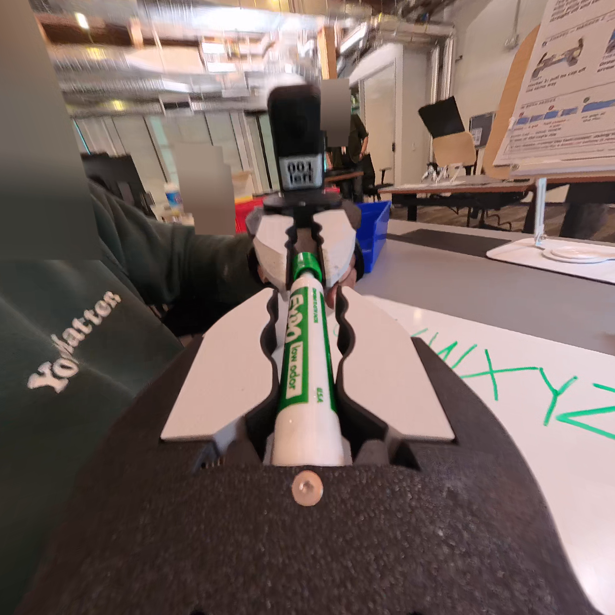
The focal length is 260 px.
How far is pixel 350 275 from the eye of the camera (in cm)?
21.6

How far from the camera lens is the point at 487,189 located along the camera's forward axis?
1.60m

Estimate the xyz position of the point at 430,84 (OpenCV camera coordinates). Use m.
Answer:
(2.098, -3.795, 4.396)

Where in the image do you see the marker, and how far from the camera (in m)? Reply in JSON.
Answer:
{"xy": [307, 376], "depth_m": 0.076}

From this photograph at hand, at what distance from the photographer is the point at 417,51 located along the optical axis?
425.4 cm

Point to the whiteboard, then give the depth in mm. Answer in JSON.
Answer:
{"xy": [545, 456], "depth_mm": 184}

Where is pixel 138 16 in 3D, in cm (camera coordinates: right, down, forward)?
(-171.7, -295.9, 262.7)

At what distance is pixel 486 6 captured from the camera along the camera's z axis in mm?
3504

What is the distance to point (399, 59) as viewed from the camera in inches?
166.06

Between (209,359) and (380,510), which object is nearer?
(380,510)

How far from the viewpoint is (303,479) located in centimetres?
5.2

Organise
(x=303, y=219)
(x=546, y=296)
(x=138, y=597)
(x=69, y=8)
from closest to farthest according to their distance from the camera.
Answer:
(x=138, y=597) < (x=303, y=219) < (x=546, y=296) < (x=69, y=8)

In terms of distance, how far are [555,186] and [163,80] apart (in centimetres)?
583.1

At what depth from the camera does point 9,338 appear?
155 mm

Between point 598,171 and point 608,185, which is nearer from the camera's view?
point 598,171

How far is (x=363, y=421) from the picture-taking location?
0.223 feet

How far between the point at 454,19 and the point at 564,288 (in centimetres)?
577.7

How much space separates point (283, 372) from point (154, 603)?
0.05 m

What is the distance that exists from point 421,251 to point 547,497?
1.717 ft
